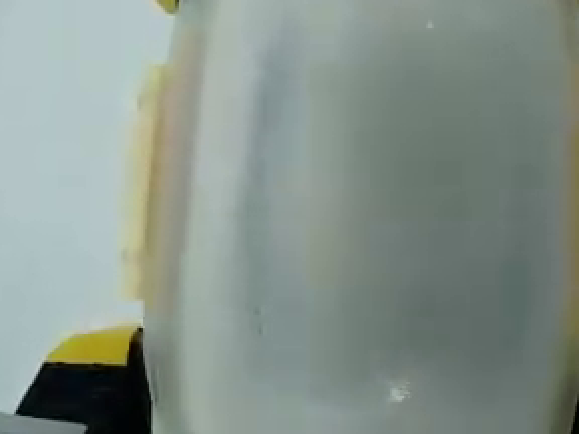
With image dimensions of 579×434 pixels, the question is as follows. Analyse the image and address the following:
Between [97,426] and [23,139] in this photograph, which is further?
[23,139]

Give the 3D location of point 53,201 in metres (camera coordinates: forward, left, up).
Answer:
(0.221, 0.138, 0.002)

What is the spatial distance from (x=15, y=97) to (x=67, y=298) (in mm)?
140

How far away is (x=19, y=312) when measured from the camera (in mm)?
233

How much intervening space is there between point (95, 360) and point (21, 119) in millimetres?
219

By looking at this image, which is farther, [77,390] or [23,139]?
[23,139]

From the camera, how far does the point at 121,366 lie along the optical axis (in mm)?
88

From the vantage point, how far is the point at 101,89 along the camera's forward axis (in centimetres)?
21.2

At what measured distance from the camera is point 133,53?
205mm

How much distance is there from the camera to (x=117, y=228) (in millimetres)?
203

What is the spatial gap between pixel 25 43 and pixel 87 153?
12.1 cm

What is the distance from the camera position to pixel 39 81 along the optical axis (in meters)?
0.23

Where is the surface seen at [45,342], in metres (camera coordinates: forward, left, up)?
(0.224, 0.152, -0.083)

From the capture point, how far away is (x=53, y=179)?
0.728 feet

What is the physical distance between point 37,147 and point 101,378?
20.0 centimetres

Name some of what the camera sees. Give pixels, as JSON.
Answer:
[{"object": "container", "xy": [366, 205]}]

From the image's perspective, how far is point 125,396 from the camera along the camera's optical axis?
78 millimetres
